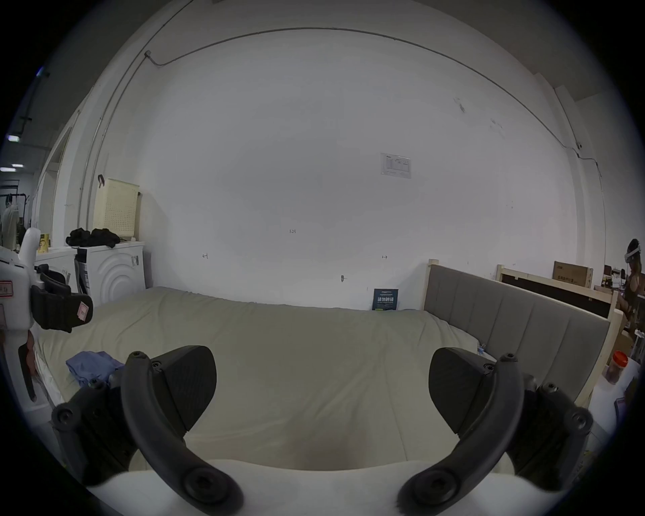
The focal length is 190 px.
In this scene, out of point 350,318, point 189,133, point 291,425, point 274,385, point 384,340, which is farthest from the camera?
point 189,133

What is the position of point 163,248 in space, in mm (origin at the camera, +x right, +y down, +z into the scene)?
(-1311, -81, 1217)

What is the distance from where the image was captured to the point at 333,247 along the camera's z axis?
1225mm

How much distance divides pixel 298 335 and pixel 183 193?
4.436 ft

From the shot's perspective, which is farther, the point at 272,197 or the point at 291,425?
the point at 272,197

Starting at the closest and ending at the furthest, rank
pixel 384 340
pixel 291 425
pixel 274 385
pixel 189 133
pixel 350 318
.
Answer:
pixel 291 425, pixel 274 385, pixel 384 340, pixel 350 318, pixel 189 133

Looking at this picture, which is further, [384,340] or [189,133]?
[189,133]

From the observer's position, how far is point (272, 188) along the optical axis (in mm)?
1183

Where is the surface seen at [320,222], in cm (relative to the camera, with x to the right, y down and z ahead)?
(-1.1, -23.1, 120.8)

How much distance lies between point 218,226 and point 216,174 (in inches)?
15.46

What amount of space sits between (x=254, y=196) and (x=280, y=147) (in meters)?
0.38

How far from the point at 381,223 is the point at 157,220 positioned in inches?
70.50

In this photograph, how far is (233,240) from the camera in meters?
1.22

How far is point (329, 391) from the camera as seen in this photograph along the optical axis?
0.46 meters

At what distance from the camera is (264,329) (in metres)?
0.81

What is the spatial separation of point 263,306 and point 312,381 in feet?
2.25

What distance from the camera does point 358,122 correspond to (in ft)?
3.70

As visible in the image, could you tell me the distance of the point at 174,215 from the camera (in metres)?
1.19

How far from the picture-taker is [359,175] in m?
1.18

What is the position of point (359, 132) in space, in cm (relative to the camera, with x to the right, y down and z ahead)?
(25.6, -88.2, 113.8)

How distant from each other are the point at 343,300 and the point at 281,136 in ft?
4.00

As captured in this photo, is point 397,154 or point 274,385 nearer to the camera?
point 274,385

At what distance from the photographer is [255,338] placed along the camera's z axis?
71.8 cm
